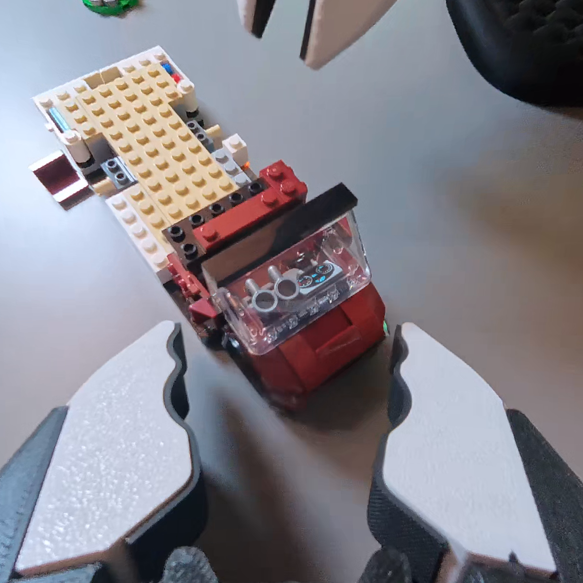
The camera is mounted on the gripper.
Prompt: What is the distance between the camera and point <538, 499>? Round it. Say it as you would aloud.
Response: six centimetres

Prompt: how far is it point <538, 499> to point <34, 449>
Round it. Say it as you would aloud.
Response: ten centimetres

Prompt: Is the gap between the camera and point <421, 383> smaller than 16 centimetres? Return a boolean.
Response: true

Prompt: Which is closer to where the photo was taken from, point <372, 15> or point <178, 188>?
Response: point <372, 15>

Prompt: Say which is more distant from the camera: point <309, 378> or point <178, 505>.
Response: point <309, 378>

